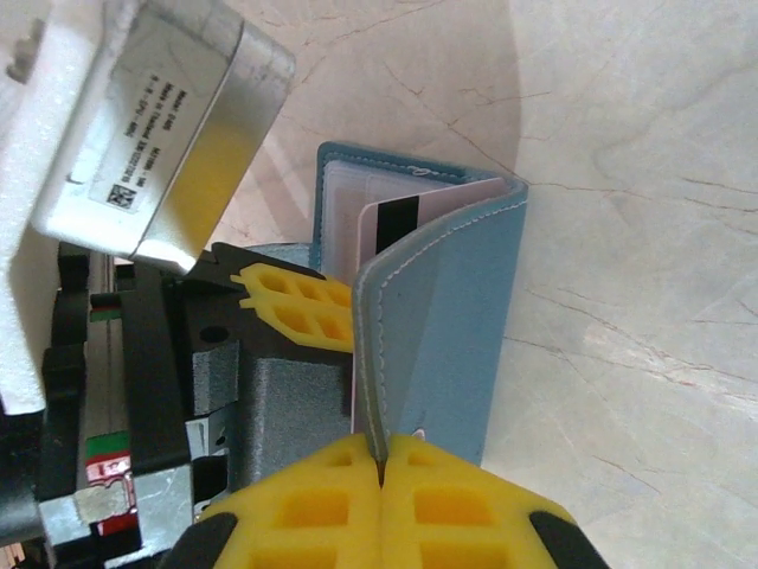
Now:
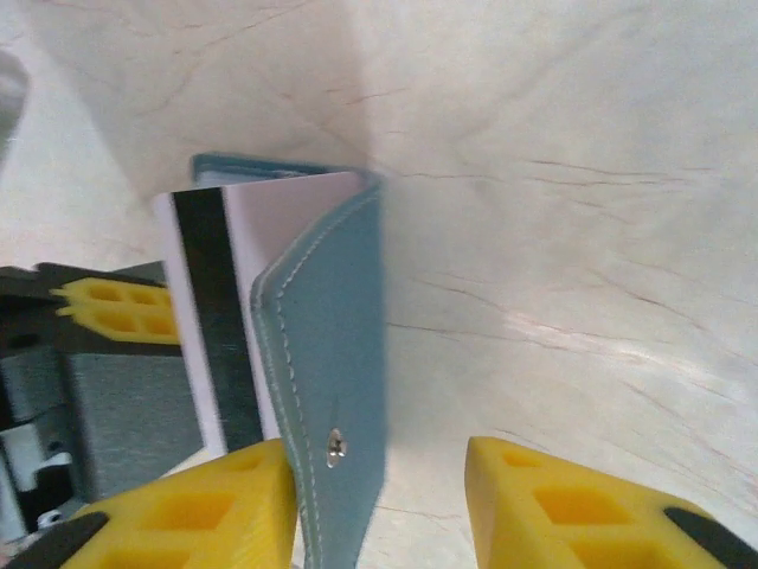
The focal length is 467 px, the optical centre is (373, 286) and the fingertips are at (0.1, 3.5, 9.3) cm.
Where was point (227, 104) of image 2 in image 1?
[352, 97]
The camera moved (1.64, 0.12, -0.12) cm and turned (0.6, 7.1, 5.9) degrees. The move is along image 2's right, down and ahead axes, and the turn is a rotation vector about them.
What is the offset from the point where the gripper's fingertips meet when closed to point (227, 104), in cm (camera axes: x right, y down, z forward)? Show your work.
Match in image 1: (352, 97)
Lens distortion: small
Corrected for the turn = (352, 97) rotated by (-0.6, -7.1, -5.9) degrees = (274, 106)
Shift in x = 274 - 227 = 47 px
Pixels from centre = 274 - 373 = -99 px
Depth = (focal length × move right - pixels from centre × move ahead) / shift = (467 × 1.64 - (-99) × (-0.12)) / 47 = (765.88 - 11.88) / 47 = 754 / 47 = 16.0 cm
Right of the camera = (x - centre x) × depth / focal length = (227 - 373) × 16.0 / 467 = -5.0 cm
Down from the camera = (y - centre y) × depth / focal length = (104 - 286) × 16.0 / 467 = -6.2 cm
From the fingertips = (right, down, depth) - fingertips = (-5.0, -6.2, 16.0) - (0.1, 3.5, 9.3) = (-5.1, -9.7, 6.7) cm
Between the fingers? no
